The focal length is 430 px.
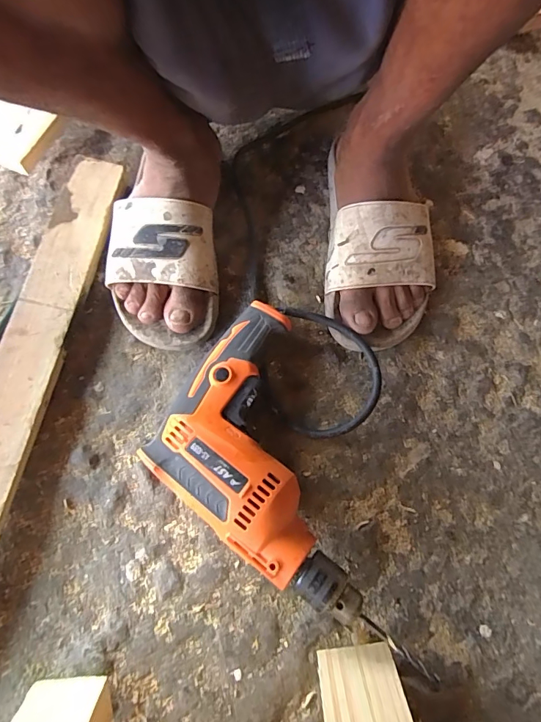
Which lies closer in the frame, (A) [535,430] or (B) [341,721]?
(B) [341,721]

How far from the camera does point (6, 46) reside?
18.7cm

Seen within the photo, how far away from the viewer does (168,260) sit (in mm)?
392

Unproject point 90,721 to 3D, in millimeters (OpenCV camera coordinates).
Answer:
(-118, 236, 302)

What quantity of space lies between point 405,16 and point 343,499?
1.167 feet

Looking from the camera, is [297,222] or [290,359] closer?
[290,359]

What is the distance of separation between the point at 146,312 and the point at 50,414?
12.7 cm

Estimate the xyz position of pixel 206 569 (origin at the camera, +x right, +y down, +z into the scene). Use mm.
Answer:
(-52, 171, 366)

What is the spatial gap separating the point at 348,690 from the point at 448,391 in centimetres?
24.8

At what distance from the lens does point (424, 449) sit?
38.9cm

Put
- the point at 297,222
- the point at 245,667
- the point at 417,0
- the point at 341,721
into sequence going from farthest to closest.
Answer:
the point at 297,222, the point at 245,667, the point at 341,721, the point at 417,0

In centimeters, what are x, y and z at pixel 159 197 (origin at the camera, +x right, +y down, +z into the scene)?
(-10.2, -15.2, 39.3)

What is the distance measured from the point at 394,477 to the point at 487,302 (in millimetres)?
206

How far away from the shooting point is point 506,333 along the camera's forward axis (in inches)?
16.62

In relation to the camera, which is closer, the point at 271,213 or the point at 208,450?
the point at 208,450

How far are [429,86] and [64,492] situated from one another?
432mm

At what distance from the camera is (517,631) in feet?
1.14

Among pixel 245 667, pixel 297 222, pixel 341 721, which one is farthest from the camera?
pixel 297 222

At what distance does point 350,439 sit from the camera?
387 millimetres

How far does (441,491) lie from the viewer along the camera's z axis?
0.38 m

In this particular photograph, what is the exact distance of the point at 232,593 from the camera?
14.19 inches

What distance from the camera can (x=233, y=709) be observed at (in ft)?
1.10

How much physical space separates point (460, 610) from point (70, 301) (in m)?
0.43
